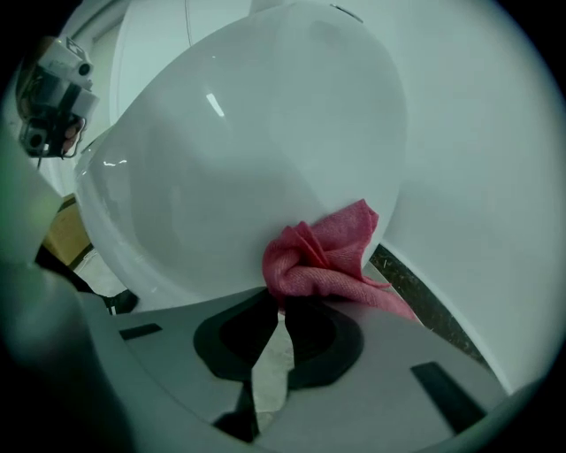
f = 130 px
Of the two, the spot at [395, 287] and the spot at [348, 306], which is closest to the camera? spot at [348, 306]
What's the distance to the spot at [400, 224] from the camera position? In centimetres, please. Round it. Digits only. 31
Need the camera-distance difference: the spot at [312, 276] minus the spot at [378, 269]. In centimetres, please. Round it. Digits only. -30
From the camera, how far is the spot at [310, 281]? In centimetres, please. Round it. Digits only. 8
